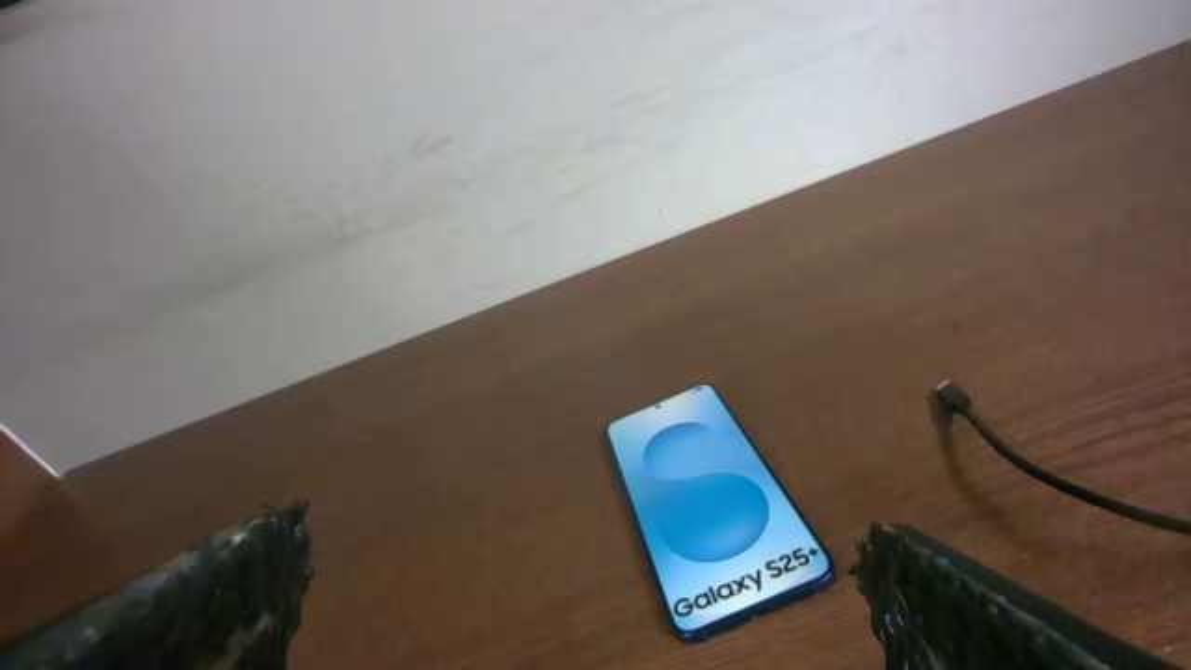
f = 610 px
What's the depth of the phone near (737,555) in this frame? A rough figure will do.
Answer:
around 28cm
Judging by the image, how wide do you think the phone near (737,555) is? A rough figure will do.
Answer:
around 7cm
